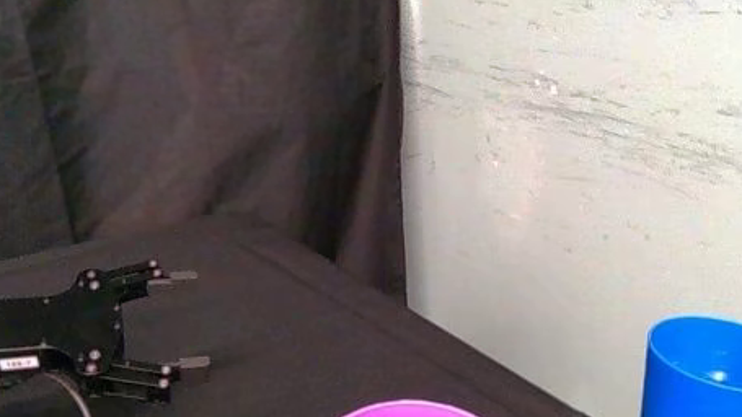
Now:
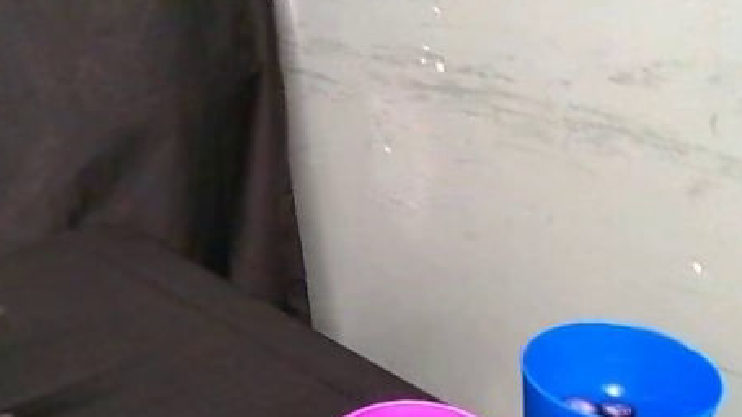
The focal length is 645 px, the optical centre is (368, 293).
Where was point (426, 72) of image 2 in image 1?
[539, 94]
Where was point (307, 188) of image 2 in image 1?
[412, 192]
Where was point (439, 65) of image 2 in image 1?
[553, 89]
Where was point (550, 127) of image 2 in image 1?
[656, 152]
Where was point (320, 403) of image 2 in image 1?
[435, 381]
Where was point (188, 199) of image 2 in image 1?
[307, 195]
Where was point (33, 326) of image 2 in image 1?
[184, 295]
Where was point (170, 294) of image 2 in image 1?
[298, 277]
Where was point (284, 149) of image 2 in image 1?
[396, 155]
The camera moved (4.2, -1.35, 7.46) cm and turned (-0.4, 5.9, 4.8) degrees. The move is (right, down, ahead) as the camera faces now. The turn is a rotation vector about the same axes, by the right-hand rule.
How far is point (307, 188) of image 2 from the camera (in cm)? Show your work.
In image 1: (412, 192)
Lens distortion: small
Corrected for the turn = (412, 192) rotated by (0.4, -5.9, -4.8) degrees = (337, 187)
Shift in x = 337 - 307 = 30 px
Pixels from centre = 337 - 368 = -31 px
Depth = (focal length * move right - pixels from centre * move ahead) / shift = (645 * 4.2 - (-31) * 7.46) / 30 = (2709 - (-231.26)) / 30 = 2940.26 / 30 = 98.0 cm
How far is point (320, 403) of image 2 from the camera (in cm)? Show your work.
In image 1: (435, 381)
Lens distortion: small
Corrected for the turn = (435, 381) rotated by (0.4, -5.9, -4.8) degrees = (375, 373)
Shift in x = 375 - 320 = 55 px
Pixels from centre = 375 - 368 = 7 px
Depth = (focal length * move right - pixels from centre * move ahead) / shift = (645 * 4.2 - 7 * 7.46) / 55 = (2709 - 52.22) / 55 = 2656.78 / 55 = 48.3 cm
